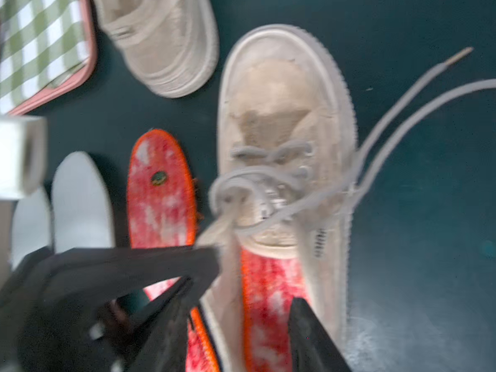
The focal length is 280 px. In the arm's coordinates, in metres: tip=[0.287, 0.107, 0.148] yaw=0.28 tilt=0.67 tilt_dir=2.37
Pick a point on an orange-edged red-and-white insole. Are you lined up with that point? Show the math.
Orange-edged red-and-white insole: pixel (162, 201)
Spot straight below the gripper: (284, 258)
Offset right in the image ≈ -0.120 m
Offset up in the image ≈ 0.031 m
Image right, in the arm's axes = (cos(yaw), sin(yaw)) = (cos(0.28), sin(0.28)) = (0.961, 0.276)
Image up, in the arm's axes = (-sin(yaw), cos(yaw)) = (-0.276, 0.961)
Move = offset right × image right + offset up × image up = -0.120 × (0.961, 0.276) + 0.031 × (-0.276, 0.961) = (-0.124, -0.003) m
Target = tip + move = (0.287, 0.107) + (-0.124, -0.003) = (0.163, 0.104) m
Distance to move = √((-0.124)² + (-0.003)²) = 0.124 m
Lined up (within 0.02 m)? 0.124 ≥ 0.02, so no
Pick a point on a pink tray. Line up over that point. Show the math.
Pink tray: pixel (47, 93)
Spot straight below the gripper: (284, 258)
Offset right in the image ≈ -0.274 m
Offset up in the image ≈ 0.143 m
Image right, in the arm's axes = (cos(yaw), sin(yaw)) = (cos(0.28), sin(0.28)) = (0.961, 0.276)
Image up, in the arm's axes = (-sin(yaw), cos(yaw)) = (-0.276, 0.961)
Move = offset right × image right + offset up × image up = -0.274 × (0.961, 0.276) + 0.143 × (-0.276, 0.961) = (-0.303, 0.062) m
Target = tip + move = (0.287, 0.107) + (-0.303, 0.062) = (-0.016, 0.169) m
Distance to move = √((-0.303)² + 0.062²) = 0.309 m
Already lined up (within 0.02 m)? 0.309 ≥ 0.02, so no
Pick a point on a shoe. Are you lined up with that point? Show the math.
Shoe: pixel (287, 117)
Spot straight below the gripper: (284, 258)
Offset right in the image ≈ 0.003 m
Offset up in the image ≈ 0.087 m
Image right, in the arm's axes = (cos(yaw), sin(yaw)) = (cos(0.28), sin(0.28)) = (0.961, 0.276)
Image up, in the arm's axes = (-sin(yaw), cos(yaw)) = (-0.276, 0.961)
Move = offset right × image right + offset up × image up = 0.003 × (0.961, 0.276) + 0.087 × (-0.276, 0.961) = (-0.021, 0.084) m
Target = tip + move = (0.287, 0.107) + (-0.021, 0.084) = (0.266, 0.191) m
Distance to move = √((-0.021)² + 0.084²) = 0.087 m
Lined up (within 0.02 m)? 0.087 ≥ 0.02, so no
